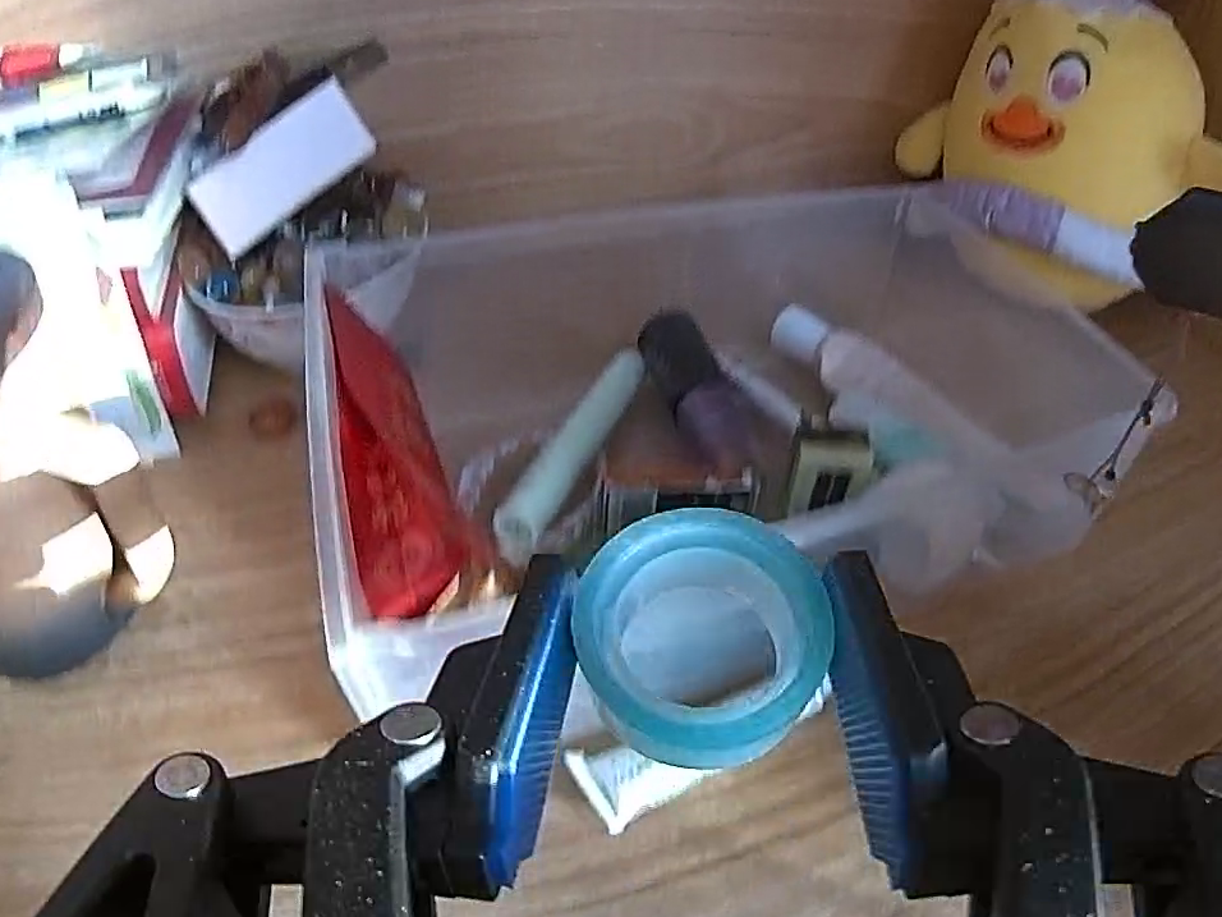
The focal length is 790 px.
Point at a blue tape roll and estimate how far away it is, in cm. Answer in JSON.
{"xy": [678, 553], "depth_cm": 12.1}
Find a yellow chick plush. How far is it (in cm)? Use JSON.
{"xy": [1069, 131], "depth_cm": 34.0}
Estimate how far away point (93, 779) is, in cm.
15.8
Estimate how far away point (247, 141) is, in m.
0.25
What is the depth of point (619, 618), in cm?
11.3
